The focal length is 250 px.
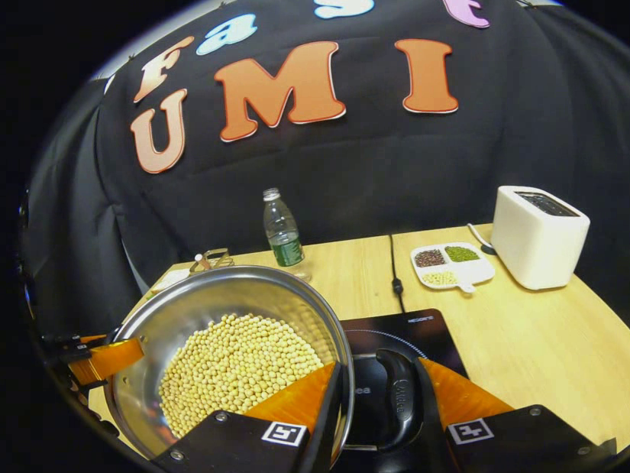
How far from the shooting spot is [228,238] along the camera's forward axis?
81.6 cm

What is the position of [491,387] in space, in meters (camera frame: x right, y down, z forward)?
(0.202, 0.211, 0.184)

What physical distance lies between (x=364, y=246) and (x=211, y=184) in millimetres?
525

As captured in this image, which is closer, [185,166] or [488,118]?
[488,118]

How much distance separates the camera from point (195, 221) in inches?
31.76

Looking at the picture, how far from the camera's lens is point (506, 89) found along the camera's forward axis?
0.426 m

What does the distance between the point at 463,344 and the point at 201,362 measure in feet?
1.136

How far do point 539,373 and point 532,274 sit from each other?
19.8cm

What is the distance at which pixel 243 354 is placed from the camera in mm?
228

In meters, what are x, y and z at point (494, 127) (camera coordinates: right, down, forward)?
(0.484, -0.380, 0.500)

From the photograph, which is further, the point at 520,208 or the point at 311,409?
the point at 520,208

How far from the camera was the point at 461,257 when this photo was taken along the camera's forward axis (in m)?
0.442

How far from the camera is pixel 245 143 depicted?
64.7 cm

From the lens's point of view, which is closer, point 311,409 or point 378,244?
point 311,409

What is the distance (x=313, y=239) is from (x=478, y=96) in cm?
71.0

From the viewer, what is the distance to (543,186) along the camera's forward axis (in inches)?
20.69

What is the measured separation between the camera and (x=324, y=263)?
595 mm
